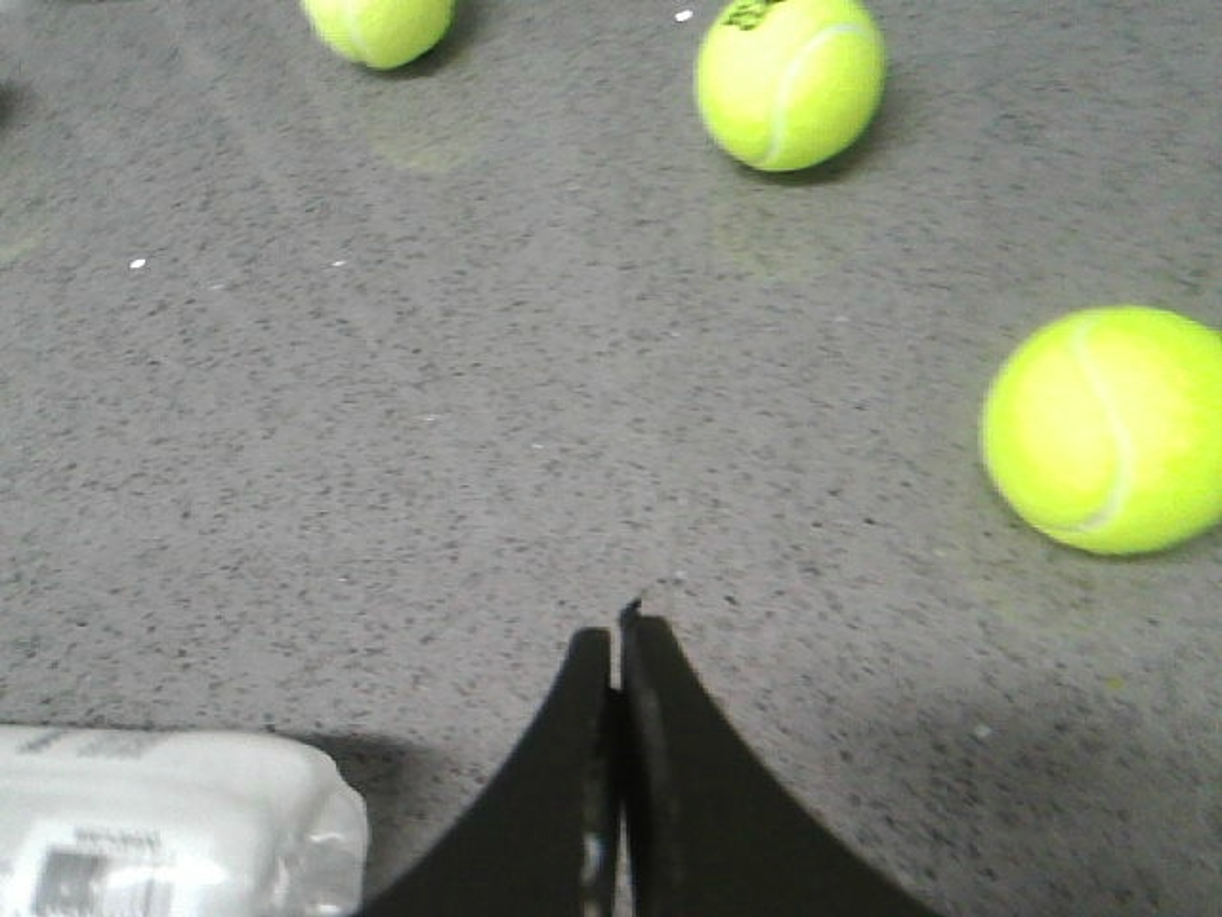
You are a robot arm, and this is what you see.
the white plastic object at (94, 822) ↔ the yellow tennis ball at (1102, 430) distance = 25.1 centimetres
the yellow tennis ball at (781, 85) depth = 32.8 centimetres
